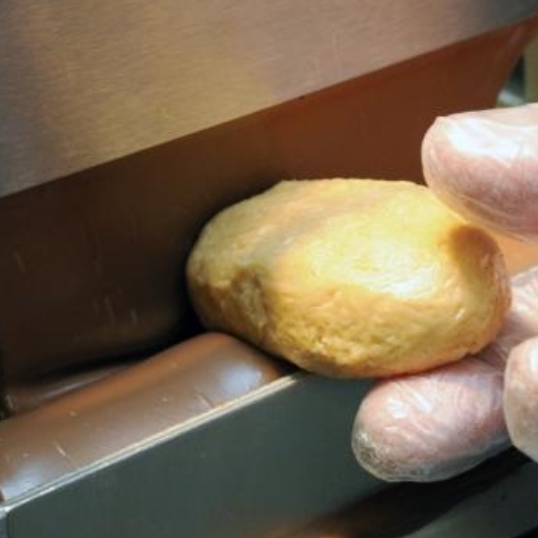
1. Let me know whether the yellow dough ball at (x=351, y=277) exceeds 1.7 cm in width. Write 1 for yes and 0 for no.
1
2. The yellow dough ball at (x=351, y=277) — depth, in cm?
Depth: 38.5 cm.
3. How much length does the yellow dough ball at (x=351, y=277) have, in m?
I'd put the yellow dough ball at (x=351, y=277) at 0.060 m.
